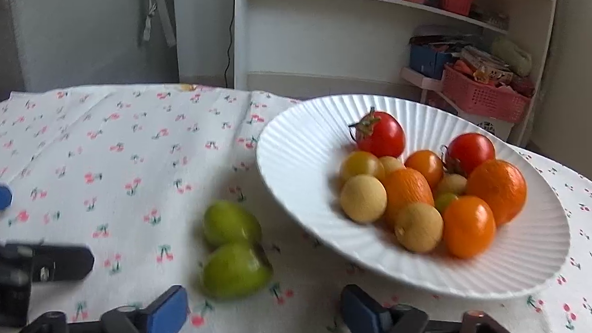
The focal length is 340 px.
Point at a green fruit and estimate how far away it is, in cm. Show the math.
Pixel: (236, 270)
Edge pixels: (201, 276), (269, 262)
Size in the image = √((269 - 201)² + (276 - 262)²) = 69 px
Physical size ≈ 3.3 cm
Depth = focal length × physical size / size in the image = 340 × 3.3 / 69 = 16.3 cm
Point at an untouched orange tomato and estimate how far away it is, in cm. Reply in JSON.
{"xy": [423, 161], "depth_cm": 21.1}
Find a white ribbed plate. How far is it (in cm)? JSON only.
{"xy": [302, 149], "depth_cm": 21.6}
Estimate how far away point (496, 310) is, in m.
0.15
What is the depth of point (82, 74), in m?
0.52
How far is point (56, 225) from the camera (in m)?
0.20
